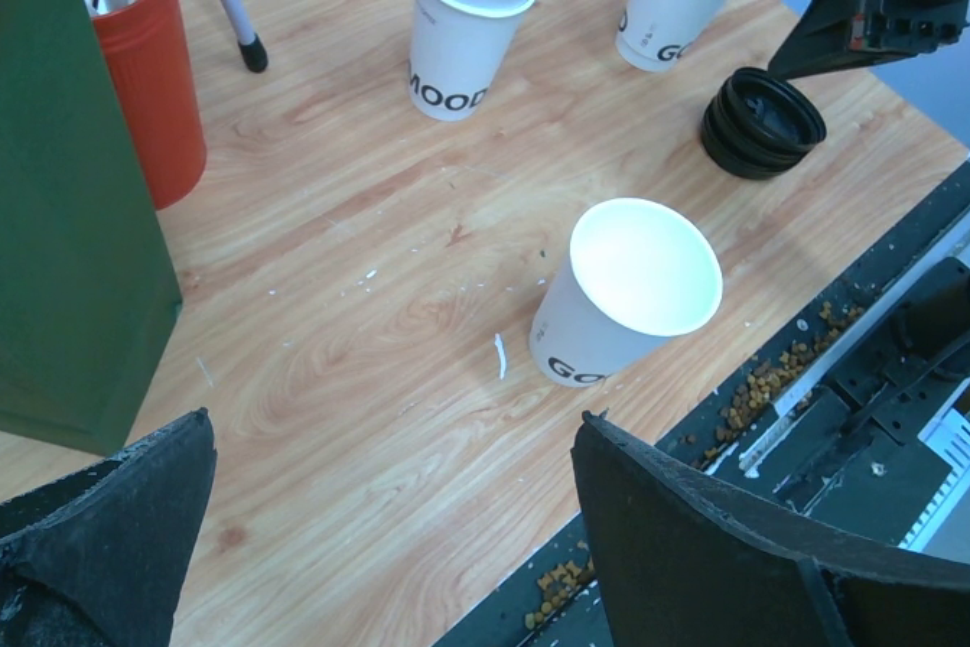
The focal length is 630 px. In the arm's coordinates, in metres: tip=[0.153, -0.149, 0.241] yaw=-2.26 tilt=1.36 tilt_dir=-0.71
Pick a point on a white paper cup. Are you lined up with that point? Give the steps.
White paper cup: pixel (637, 288)
Going straight down, the gripper lands at: (340, 563)
Error right in the image ≈ 0.152 m
Error up in the image ≈ 0.137 m
Image right, in the arm's axes = (cos(yaw), sin(yaw)) = (cos(-2.26), sin(-2.26)) = (-0.636, -0.772)
Image up, in the arm's axes = (-sin(yaw), cos(yaw)) = (0.772, -0.636)
Move = error right * image right + error up * image up = 0.152 * (-0.636, -0.772) + 0.137 * (0.772, -0.636) = (0.009, -0.204) m
New position = tip + move = (0.153, -0.149) + (0.009, -0.204) = (0.162, -0.353) m
Distance to move = sqrt(0.009^2 + (-0.204)^2) = 0.204 m
Lined up (within 0.02 m)? 0.204 >= 0.02, so no
